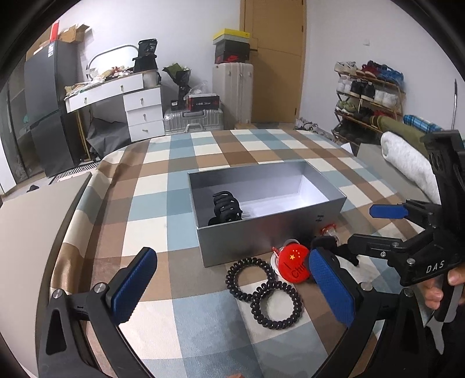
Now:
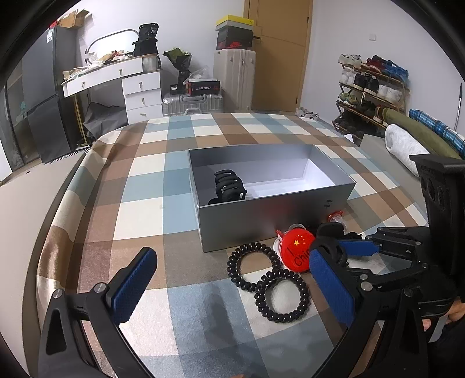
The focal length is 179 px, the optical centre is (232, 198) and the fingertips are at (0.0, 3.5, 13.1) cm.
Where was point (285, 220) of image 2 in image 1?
[280, 235]
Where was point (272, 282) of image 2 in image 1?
[267, 292]
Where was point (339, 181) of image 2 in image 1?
[331, 197]
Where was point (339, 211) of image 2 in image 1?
[332, 224]
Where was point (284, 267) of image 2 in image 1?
[278, 279]
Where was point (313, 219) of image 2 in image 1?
[308, 233]
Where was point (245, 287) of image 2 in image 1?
[242, 298]
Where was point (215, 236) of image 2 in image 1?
[214, 253]
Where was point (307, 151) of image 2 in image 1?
[301, 169]
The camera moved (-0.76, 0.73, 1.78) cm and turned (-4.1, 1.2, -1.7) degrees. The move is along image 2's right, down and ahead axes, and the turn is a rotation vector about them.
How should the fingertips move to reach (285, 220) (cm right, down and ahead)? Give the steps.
Same point in image 1: (280, 235)
Lens distortion: too large to triangulate
Depth ≈ 17.3 cm
Right of the camera ≈ 5.3 cm
Down from the camera ≈ 2.1 cm
From the fingertips = (right, down, depth) - fingertips = (5.3, 2.1, 17.3) - (0.0, 3.5, 13.1) = (5.3, -1.4, 4.2) cm
Between the fingers? no
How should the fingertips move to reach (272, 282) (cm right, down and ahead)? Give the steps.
Same point in image 1: (267, 292)
Lens distortion: large, but it mostly cancels out here
Corrected for the turn = (267, 292) rotated by (4.1, -1.2, 1.7) degrees = (259, 277)
Parallax in x = 259 - 272 = -13 px
Pixels from centre = 259 - 232 = 27 px
Depth = (focal length · move right - pixels from centre · move ahead) / parallax = (179 · (-0.76) - 27 · 1.78) / (-13) = (-136.04 - 48.06) / (-13) = -184.1 / (-13) = 14.2 cm
Right of the camera ≈ 3.5 cm
Down from the camera ≈ 7.3 cm
From the fingertips = (right, down, depth) - fingertips = (3.5, 7.3, 14.2) - (0.0, 3.5, 13.1) = (3.5, 3.8, 1.1) cm
Between the fingers? no
